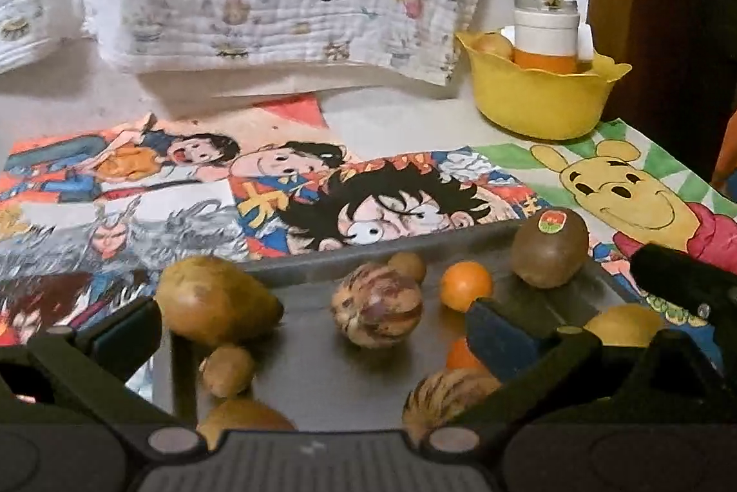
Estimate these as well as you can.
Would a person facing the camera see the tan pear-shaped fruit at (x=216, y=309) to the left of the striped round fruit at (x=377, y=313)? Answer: No
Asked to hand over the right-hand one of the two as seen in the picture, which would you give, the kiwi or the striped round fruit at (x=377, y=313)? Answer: The kiwi
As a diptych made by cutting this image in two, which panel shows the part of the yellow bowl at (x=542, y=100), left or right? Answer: Right
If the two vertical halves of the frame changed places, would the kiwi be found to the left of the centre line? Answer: Yes
